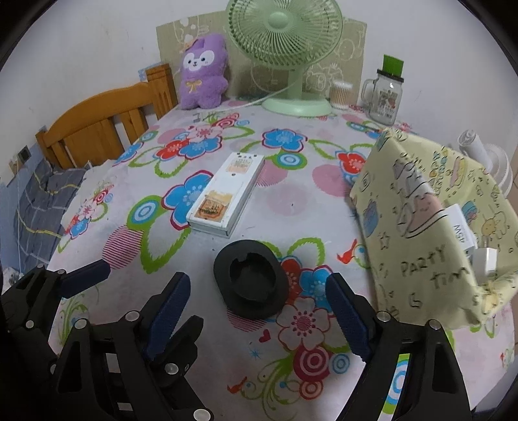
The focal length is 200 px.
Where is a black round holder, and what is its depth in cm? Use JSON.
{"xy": [251, 278], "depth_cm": 15.7}
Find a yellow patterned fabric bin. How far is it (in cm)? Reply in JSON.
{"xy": [411, 177], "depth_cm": 9.8}
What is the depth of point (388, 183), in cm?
12.7
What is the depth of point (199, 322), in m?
0.113
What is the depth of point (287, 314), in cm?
14.1
